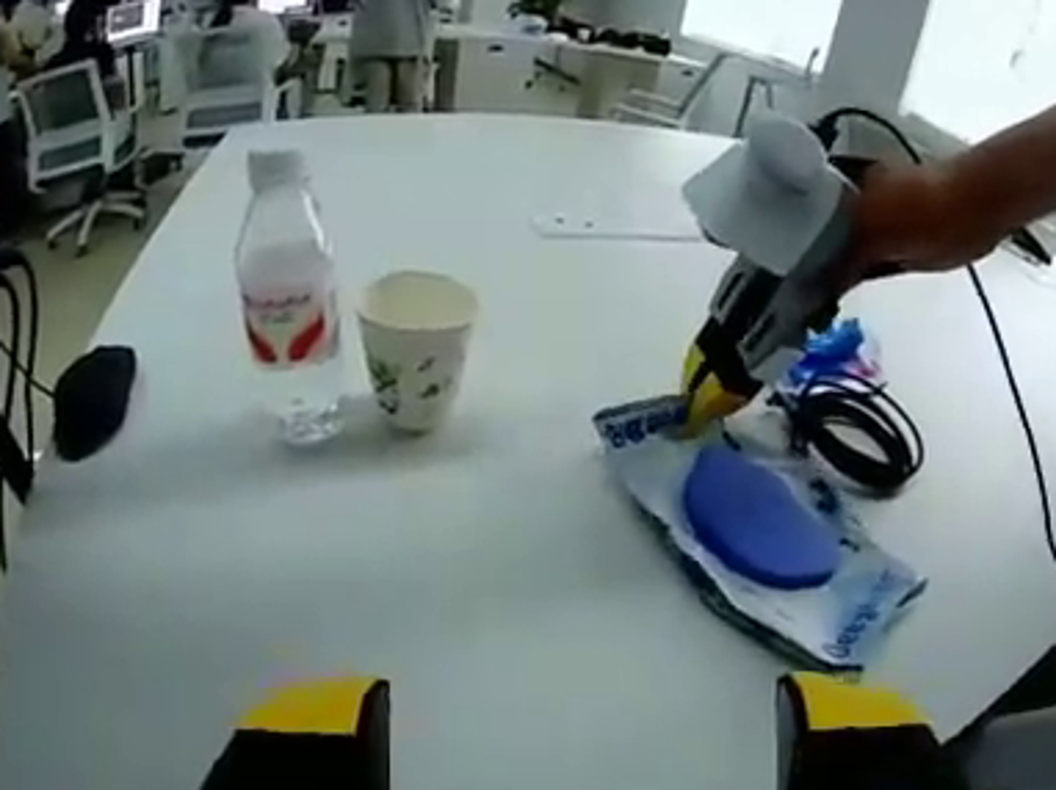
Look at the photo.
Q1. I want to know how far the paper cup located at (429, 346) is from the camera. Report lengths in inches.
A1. 11.9 inches.

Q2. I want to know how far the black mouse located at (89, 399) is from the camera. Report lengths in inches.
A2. 11.4 inches.

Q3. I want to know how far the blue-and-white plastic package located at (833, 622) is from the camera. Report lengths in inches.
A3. 11.3 inches.

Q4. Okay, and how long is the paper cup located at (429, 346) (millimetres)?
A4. 91 millimetres.

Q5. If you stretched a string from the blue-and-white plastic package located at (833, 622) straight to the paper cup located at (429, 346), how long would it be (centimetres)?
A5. 26.7 centimetres.

